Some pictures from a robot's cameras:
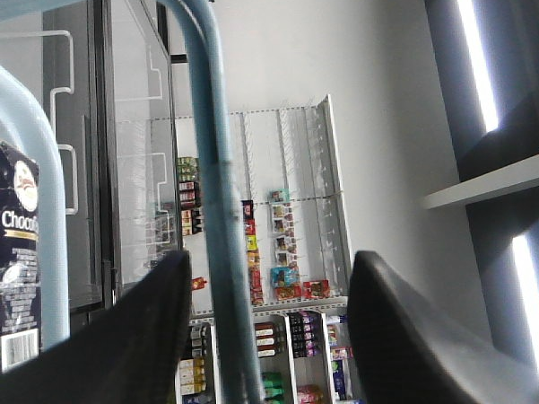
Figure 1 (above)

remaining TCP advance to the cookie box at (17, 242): 6.3 centimetres
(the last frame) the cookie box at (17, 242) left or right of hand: left
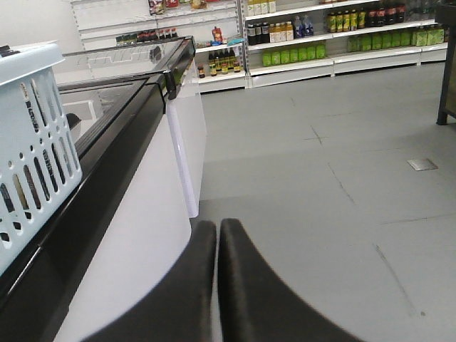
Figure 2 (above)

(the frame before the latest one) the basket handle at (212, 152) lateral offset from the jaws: left: 1.6 centimetres
